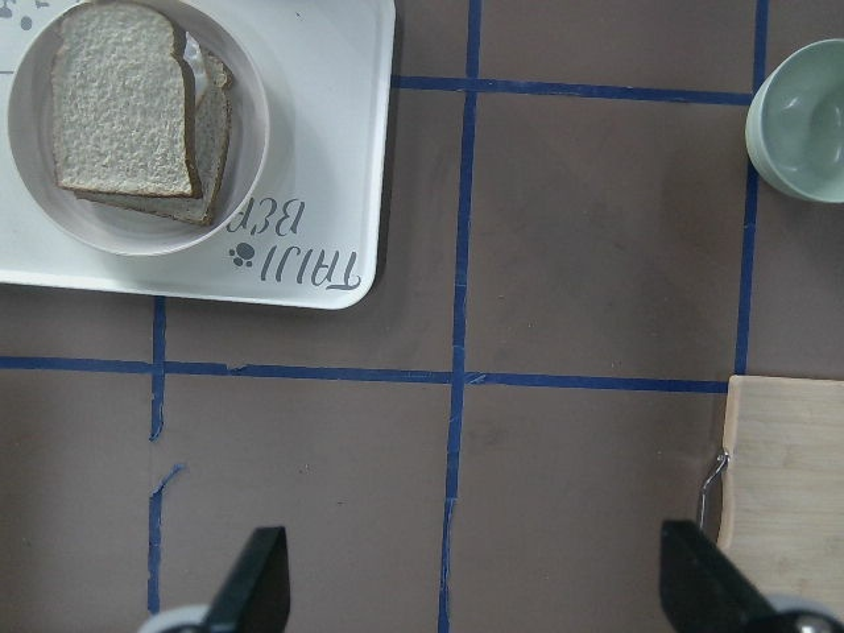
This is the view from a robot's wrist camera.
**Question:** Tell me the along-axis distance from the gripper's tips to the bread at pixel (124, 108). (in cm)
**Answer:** 29.0 cm

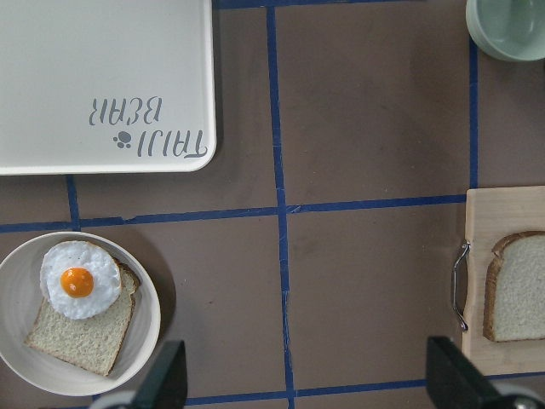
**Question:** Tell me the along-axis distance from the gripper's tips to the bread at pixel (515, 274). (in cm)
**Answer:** 30.8 cm

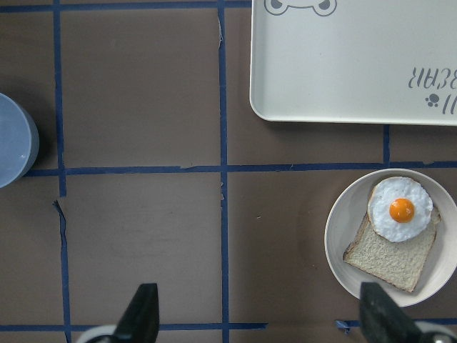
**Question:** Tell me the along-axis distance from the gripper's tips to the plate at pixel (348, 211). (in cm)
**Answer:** 32.6 cm

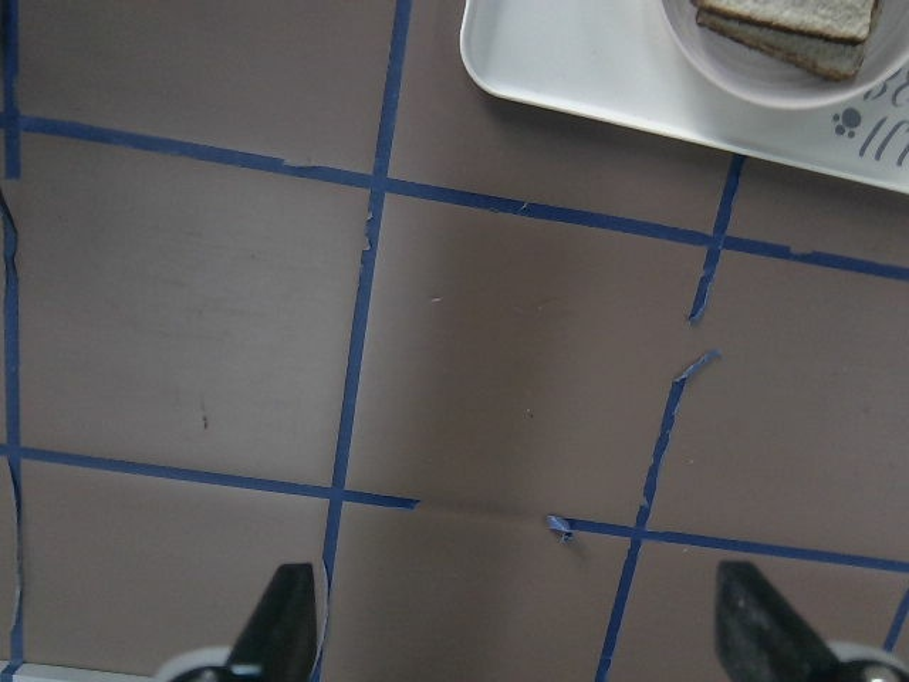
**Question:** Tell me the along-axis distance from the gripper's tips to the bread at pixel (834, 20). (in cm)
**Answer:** 26.9 cm

